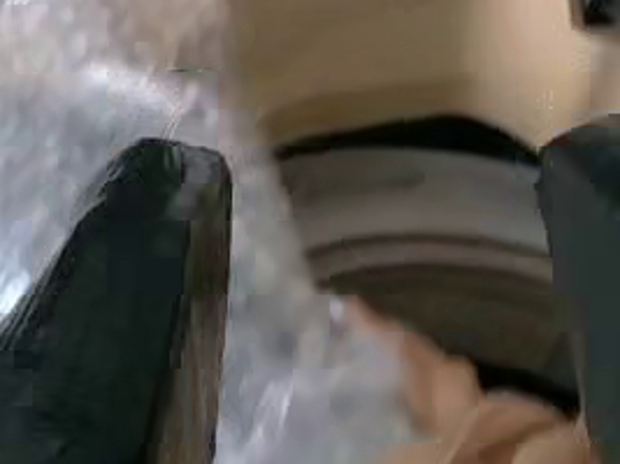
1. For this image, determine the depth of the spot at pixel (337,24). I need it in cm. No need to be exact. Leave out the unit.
44
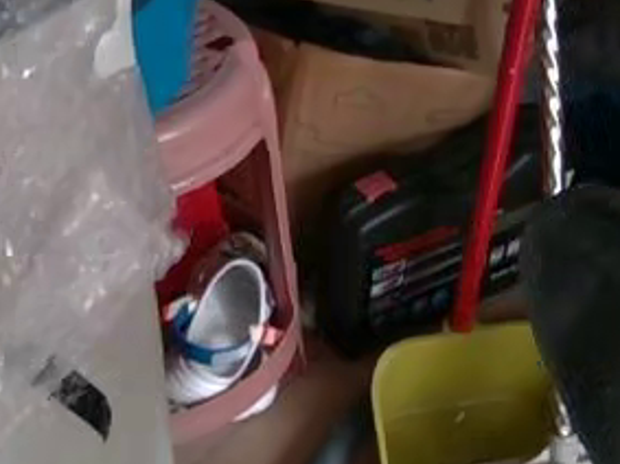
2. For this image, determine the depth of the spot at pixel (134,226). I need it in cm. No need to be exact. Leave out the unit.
41
